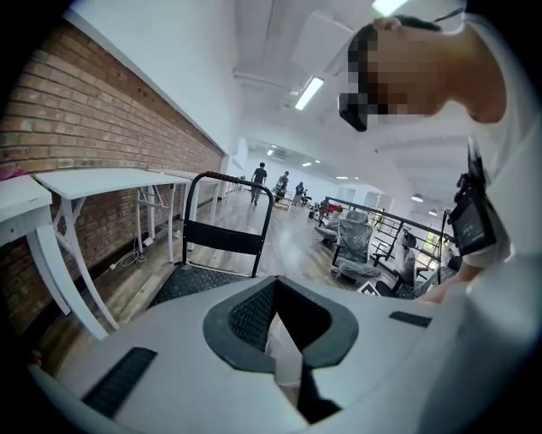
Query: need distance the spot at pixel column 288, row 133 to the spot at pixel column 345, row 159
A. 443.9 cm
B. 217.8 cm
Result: B.
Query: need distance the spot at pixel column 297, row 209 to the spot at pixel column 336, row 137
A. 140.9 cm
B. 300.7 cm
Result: B.
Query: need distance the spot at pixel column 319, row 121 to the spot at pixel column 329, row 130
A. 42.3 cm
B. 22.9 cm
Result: A.
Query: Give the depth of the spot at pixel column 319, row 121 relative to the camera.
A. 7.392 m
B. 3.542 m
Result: B.
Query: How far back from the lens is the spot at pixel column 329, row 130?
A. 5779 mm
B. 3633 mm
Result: B.
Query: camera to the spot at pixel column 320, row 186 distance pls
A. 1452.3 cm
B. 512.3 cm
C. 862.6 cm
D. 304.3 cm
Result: B.
